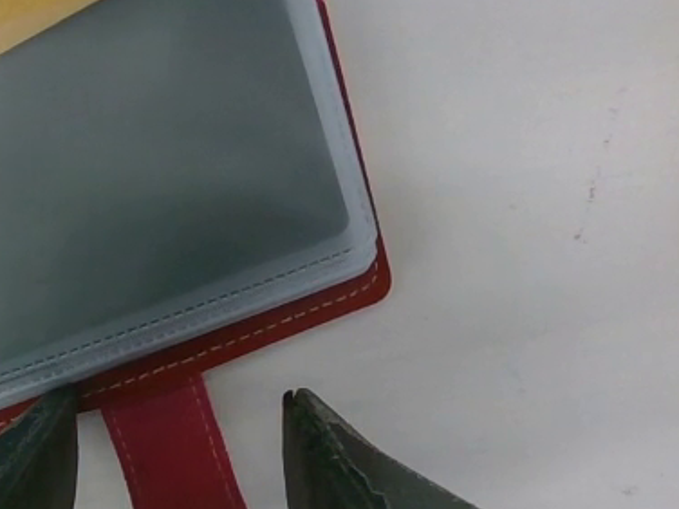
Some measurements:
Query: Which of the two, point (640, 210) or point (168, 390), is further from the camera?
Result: Point (640, 210).
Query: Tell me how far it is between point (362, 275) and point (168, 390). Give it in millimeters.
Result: 42 mm.
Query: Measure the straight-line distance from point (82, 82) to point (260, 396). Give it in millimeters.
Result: 75 mm.
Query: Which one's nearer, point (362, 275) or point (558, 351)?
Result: Point (362, 275).
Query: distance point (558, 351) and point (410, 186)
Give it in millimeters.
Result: 53 mm.
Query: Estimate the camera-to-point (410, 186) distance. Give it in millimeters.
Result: 158 mm.
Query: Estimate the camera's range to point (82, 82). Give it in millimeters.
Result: 114 mm.
